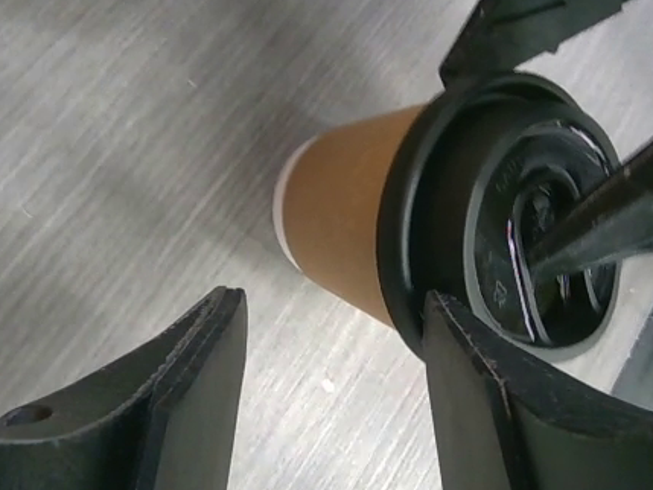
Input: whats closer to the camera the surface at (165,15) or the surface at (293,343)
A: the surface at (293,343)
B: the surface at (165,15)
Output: B
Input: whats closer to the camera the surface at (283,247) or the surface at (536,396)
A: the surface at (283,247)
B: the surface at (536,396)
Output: B
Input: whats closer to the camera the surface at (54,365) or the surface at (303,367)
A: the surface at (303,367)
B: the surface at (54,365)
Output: B
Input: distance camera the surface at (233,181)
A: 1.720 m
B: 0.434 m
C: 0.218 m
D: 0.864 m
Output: C
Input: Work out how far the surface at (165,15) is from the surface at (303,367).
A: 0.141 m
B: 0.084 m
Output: A
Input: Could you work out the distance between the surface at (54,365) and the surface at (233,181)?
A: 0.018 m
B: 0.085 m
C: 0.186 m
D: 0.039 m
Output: B
